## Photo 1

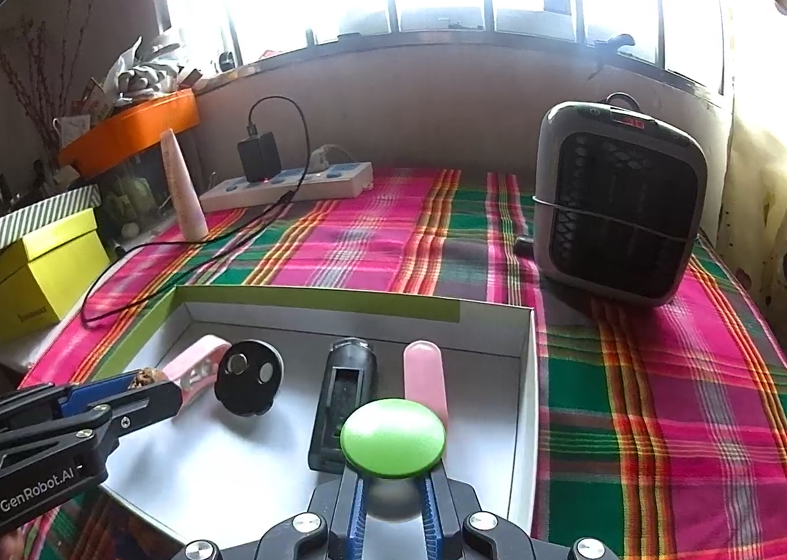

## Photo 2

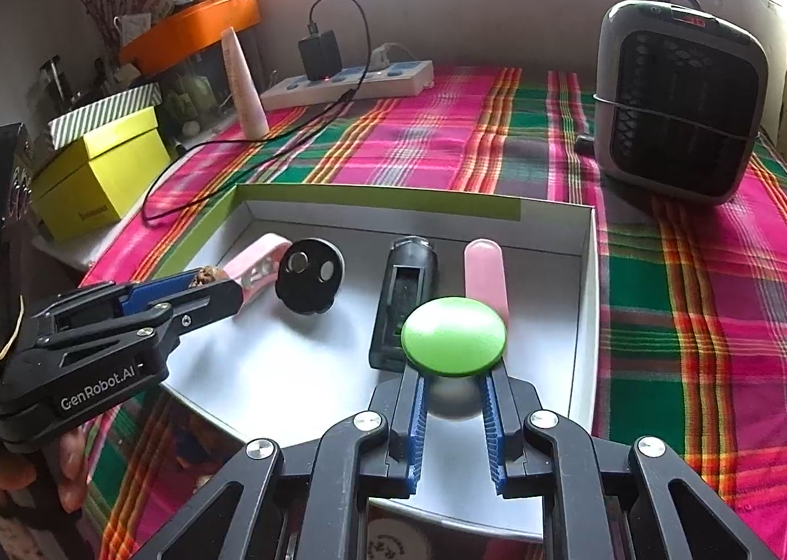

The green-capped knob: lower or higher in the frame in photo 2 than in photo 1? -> higher
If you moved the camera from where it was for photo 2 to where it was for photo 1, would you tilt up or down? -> up
